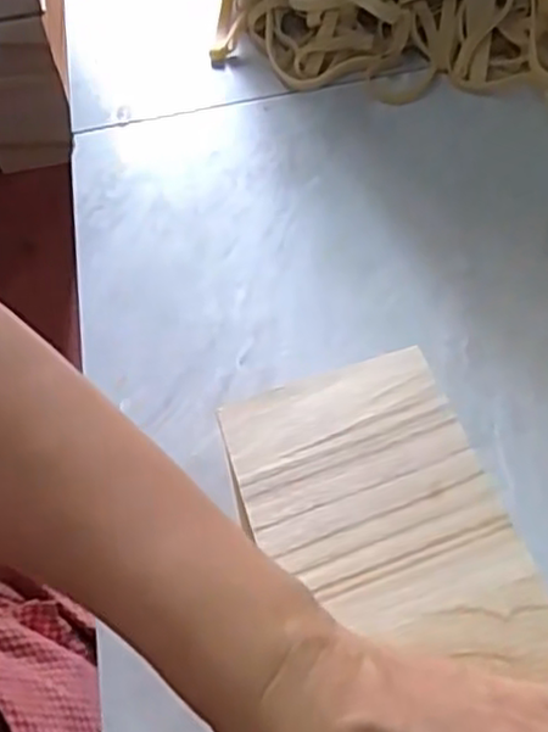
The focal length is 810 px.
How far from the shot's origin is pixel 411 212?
1.702ft

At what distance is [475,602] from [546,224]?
0.275m

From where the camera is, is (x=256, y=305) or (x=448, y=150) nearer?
(x=256, y=305)

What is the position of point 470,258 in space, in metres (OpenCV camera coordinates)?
(0.121, -0.067, 0.492)

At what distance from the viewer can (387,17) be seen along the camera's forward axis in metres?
0.610

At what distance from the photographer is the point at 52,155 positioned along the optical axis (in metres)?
0.930

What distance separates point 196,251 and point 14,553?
28.2 cm

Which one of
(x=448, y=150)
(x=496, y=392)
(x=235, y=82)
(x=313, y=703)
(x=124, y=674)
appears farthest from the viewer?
(x=235, y=82)

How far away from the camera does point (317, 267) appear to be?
507 mm

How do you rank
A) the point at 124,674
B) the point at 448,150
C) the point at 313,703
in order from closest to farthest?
the point at 313,703 < the point at 124,674 < the point at 448,150

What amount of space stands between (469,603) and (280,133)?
1.235 ft

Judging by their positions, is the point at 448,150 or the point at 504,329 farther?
the point at 448,150

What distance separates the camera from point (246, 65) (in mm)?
641

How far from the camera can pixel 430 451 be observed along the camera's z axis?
13.96 inches

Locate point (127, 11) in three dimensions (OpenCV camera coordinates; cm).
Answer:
(-19.0, -46.1, 101.5)

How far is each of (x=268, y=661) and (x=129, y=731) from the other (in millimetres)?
133

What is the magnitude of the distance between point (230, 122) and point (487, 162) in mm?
189

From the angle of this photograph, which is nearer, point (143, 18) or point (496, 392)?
point (496, 392)

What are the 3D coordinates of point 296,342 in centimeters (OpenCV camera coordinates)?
(1.3, -1.5, 47.6)

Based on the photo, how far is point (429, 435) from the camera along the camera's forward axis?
35.9cm

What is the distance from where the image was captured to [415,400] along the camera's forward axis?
0.370 meters

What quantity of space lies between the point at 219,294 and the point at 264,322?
3.5 cm

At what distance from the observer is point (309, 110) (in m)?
0.598
